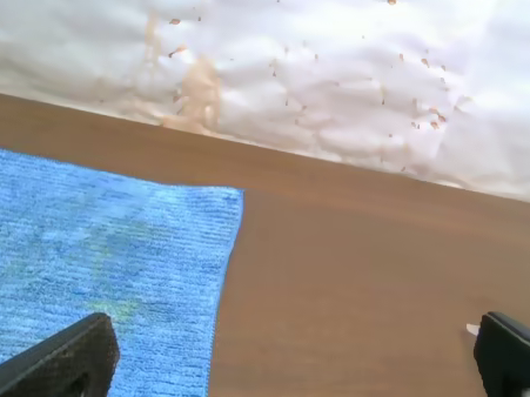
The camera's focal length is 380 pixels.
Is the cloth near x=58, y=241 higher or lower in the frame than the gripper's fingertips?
Higher.
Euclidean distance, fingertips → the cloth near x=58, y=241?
~31.4 cm.
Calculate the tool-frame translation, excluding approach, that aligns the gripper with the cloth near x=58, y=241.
Left 21.6 cm, down 11.2 cm.
